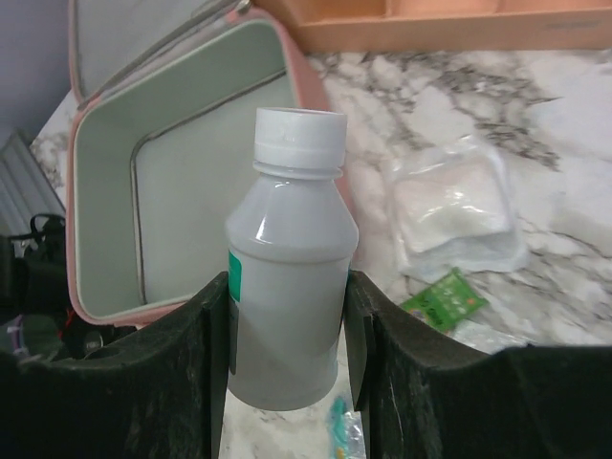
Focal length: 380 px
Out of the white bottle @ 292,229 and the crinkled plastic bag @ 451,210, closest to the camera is the white bottle.
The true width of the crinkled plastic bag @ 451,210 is 89 mm.
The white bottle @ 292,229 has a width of 38 mm.
